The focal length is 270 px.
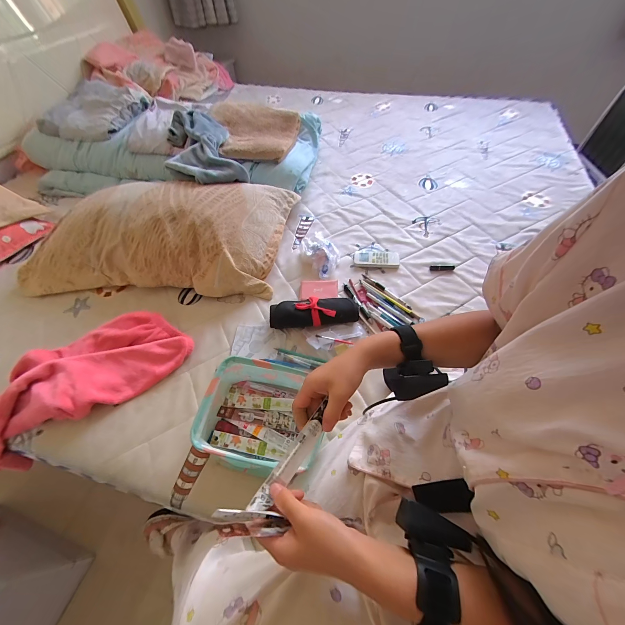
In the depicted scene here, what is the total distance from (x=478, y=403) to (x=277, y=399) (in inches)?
14.98

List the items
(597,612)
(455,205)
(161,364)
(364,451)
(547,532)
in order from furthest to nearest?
(455,205) > (161,364) > (364,451) > (547,532) > (597,612)

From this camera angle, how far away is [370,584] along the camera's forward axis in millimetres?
245

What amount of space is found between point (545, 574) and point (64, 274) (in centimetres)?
105.3

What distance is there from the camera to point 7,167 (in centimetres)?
108.4

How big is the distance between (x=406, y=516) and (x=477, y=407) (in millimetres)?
139

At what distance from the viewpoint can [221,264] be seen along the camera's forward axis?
2.181ft

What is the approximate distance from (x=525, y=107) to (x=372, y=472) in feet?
6.081

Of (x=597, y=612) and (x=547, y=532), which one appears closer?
(x=597, y=612)

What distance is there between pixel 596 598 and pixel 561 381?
0.422ft

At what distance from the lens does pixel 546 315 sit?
0.802 ft

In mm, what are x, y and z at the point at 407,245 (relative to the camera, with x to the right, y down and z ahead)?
(290, -204, 821)

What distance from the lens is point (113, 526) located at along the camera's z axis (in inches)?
31.55

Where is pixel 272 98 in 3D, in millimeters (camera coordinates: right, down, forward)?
(-226, -1198, 1506)

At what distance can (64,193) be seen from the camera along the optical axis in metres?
1.013

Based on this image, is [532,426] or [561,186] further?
[561,186]

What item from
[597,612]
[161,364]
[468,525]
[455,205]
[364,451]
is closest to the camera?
[597,612]

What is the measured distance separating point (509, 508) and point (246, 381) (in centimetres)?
46.2

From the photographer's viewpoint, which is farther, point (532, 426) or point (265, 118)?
point (265, 118)

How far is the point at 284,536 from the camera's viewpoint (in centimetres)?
27.1

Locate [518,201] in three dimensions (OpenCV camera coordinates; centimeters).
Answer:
(72.8, -39.0, 95.0)

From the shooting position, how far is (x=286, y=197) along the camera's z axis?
0.868m

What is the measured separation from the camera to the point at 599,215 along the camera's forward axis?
18.8 cm
